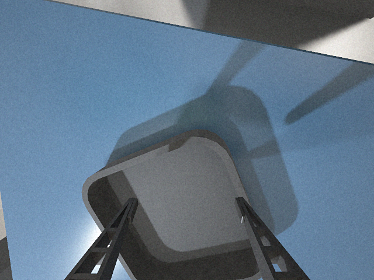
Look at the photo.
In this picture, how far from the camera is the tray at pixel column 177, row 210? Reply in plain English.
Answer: Roughly 18.6 centimetres from the viewpoint.
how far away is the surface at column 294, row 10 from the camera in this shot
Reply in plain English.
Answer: It's roughly 62.3 centimetres from the lens.
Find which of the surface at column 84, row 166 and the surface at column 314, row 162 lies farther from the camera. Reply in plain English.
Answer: The surface at column 84, row 166 sits farther back.
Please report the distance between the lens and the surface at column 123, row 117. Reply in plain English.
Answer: The depth is 16.9 centimetres.
